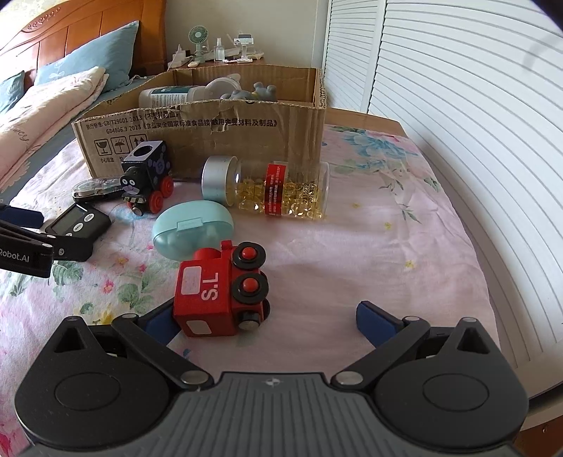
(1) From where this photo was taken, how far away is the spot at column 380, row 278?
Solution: 16.7cm.
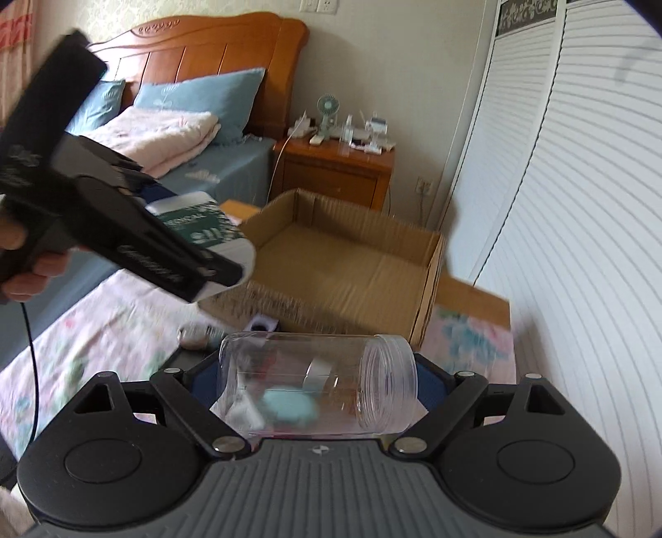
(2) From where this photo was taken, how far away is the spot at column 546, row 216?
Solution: 48.6cm.
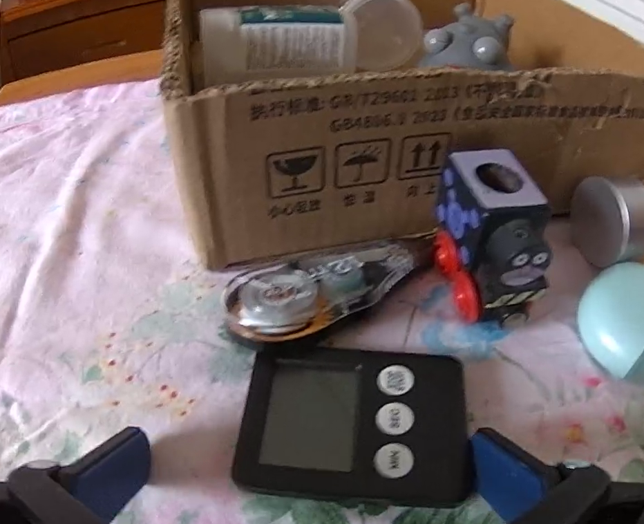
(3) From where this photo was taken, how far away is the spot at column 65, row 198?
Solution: 23.7cm.
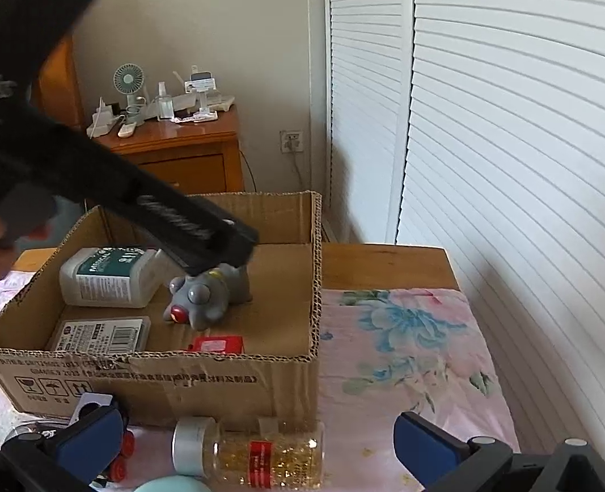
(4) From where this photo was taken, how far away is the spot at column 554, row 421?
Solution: 37.8cm.
